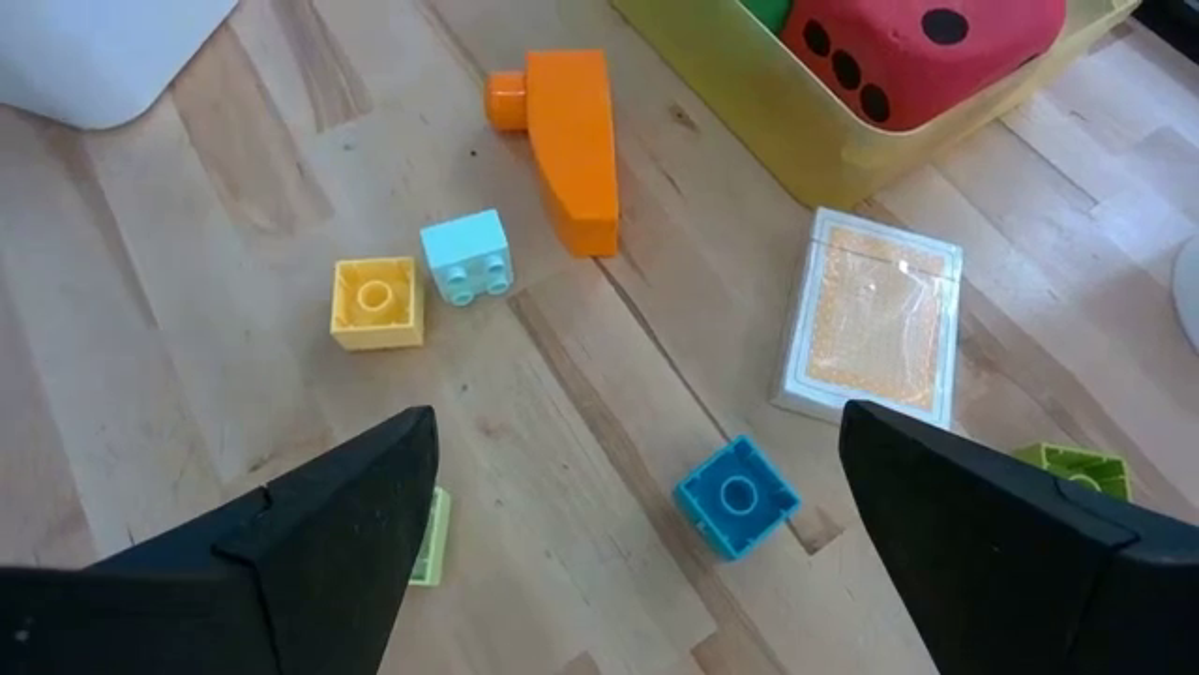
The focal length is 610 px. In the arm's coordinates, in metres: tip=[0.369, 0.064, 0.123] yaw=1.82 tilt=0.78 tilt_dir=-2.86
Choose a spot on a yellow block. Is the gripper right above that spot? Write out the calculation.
Yellow block: at (377, 321)
Where the gripper would land: (633, 526)
Gap right in the picture ~ -0.101 m
Gap up in the picture ~ 0.075 m
Picture right, in the arm's axes = (cos(yaw), sin(yaw)) = (cos(1.82), sin(1.82)) = (-0.247, 0.969)
Picture up, in the arm's axes = (-sin(yaw), cos(yaw)) = (-0.969, -0.247)
Move = gap right * picture right + gap up * picture up = -0.101 * (-0.247, 0.969) + 0.075 * (-0.969, -0.247) = (-0.048, -0.116) m
New position = tip + move = (0.369, 0.064) + (-0.048, -0.116) = (0.321, -0.052) m
Length of the move = sqrt((-0.048)**2 + (-0.116)**2) = 0.126 m
Lined up (within 0.02 m)? 0.126 >= 0.02, so no
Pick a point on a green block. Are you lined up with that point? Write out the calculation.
Green block: at (435, 559)
Where the gripper would land: (633, 526)
Gap right in the picture ~ -0.069 m
Gap up in the picture ~ -0.013 m
Picture right, in the arm's axes = (cos(yaw), sin(yaw)) = (cos(1.82), sin(1.82)) = (-0.247, 0.969)
Picture up, in the arm's axes = (-sin(yaw), cos(yaw)) = (-0.969, -0.247)
Move = gap right * picture right + gap up * picture up = -0.069 * (-0.247, 0.969) + (-0.013) * (-0.969, -0.247) = (0.030, -0.064) m
New position = tip + move = (0.369, 0.064) + (0.030, -0.064) = (0.399, 0.000) m
Length of the move = sqrt(0.030**2 + (-0.064)**2) = 0.071 m
Lined up (within 0.02 m)? 0.071 >= 0.02, so no
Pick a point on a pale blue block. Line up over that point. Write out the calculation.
Pale blue block: at (469, 259)
Where the gripper would land: (633, 526)
Gap right in the picture ~ -0.063 m
Gap up in the picture ~ 0.097 m
Picture right, in the arm's axes = (cos(yaw), sin(yaw)) = (cos(1.82), sin(1.82)) = (-0.247, 0.969)
Picture up, in the arm's axes = (-sin(yaw), cos(yaw)) = (-0.969, -0.247)
Move = gap right * picture right + gap up * picture up = -0.063 * (-0.247, 0.969) + 0.097 * (-0.969, -0.247) = (-0.078, -0.085) m
New position = tip + move = (0.369, 0.064) + (-0.078, -0.085) = (0.291, -0.021) m
Length of the move = sqrt((-0.078)**2 + (-0.085)**2) = 0.115 m
Lined up before moving (within 0.02 m)? 0.115 >= 0.02, so no
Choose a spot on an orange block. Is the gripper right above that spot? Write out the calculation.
Orange block: at (551, 100)
Where the gripper would land: (633, 526)
Gap right in the picture ~ -0.033 m
Gap up in the picture ~ 0.178 m
Picture right, in the arm's axes = (cos(yaw), sin(yaw)) = (cos(1.82), sin(1.82)) = (-0.247, 0.969)
Picture up, in the arm's axes = (-sin(yaw), cos(yaw)) = (-0.969, -0.247)
Move = gap right * picture right + gap up * picture up = -0.033 * (-0.247, 0.969) + 0.178 * (-0.969, -0.247) = (-0.164, -0.076) m
New position = tip + move = (0.369, 0.064) + (-0.164, -0.076) = (0.205, -0.012) m
Length of the move = sqrt((-0.164)**2 + (-0.076)**2) = 0.181 m
Lined up (within 0.02 m)? 0.181 >= 0.02, so no
